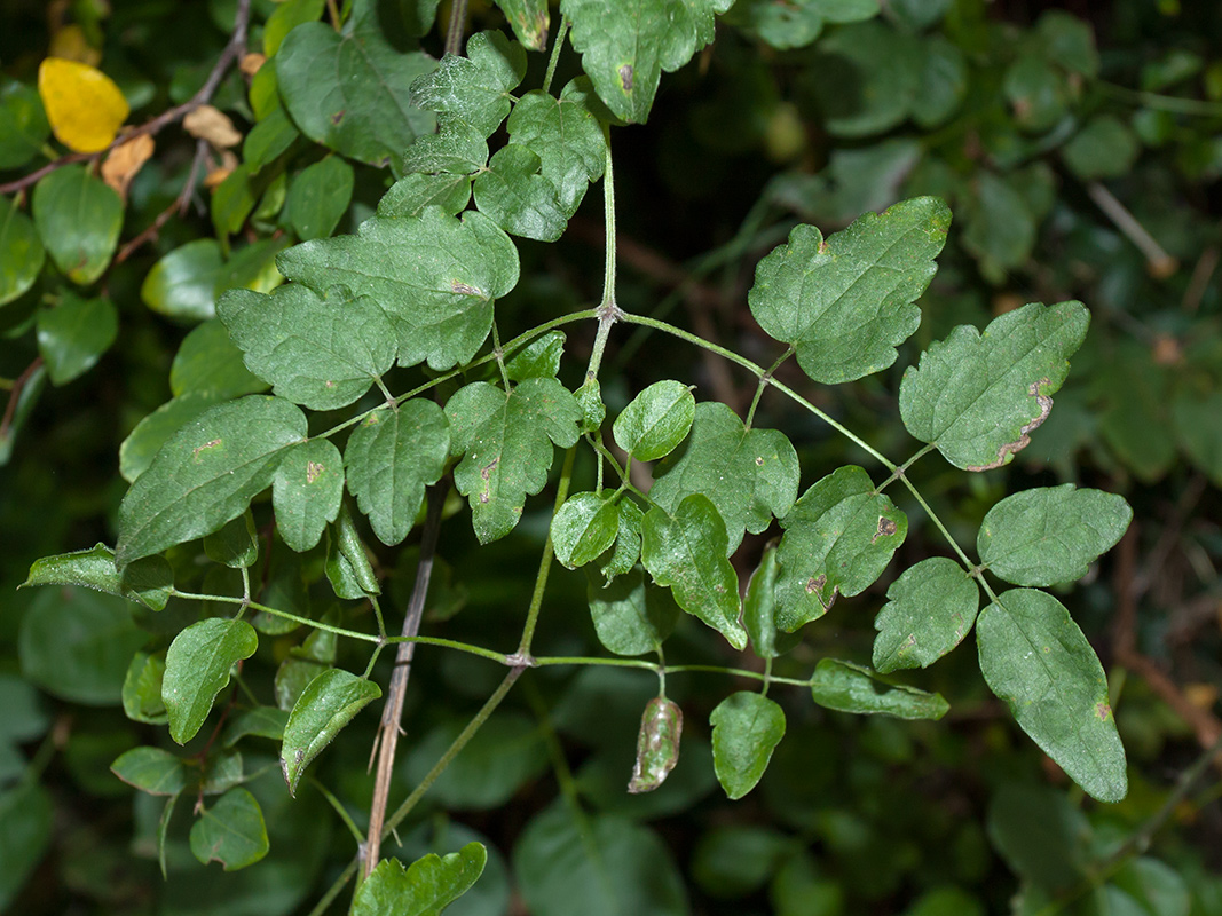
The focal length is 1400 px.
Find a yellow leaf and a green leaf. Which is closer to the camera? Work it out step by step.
Yellow leaf: at (80, 104), depth ≈ 42.3 cm
Green leaf: at (419, 277), depth ≈ 31.0 cm
Comparison: 31.0 < 42.3
Closer: green leaf
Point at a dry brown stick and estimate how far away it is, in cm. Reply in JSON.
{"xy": [401, 678], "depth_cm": 34.5}
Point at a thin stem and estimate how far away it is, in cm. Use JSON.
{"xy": [554, 53], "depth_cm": 31.4}
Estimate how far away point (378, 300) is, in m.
0.309
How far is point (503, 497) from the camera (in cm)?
29.8
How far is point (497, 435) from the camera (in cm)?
30.4
